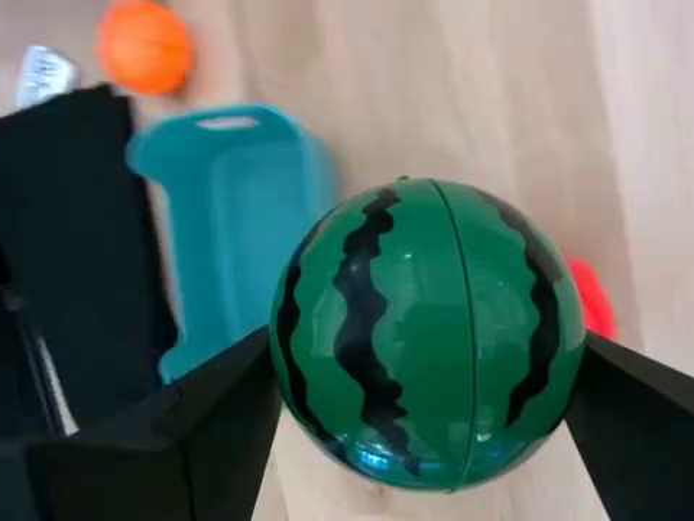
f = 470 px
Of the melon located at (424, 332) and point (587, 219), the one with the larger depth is point (587, 219).
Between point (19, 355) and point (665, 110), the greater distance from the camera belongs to point (19, 355).
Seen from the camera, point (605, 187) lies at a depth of 0.23 m.
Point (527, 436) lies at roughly 0.07 m from the camera.
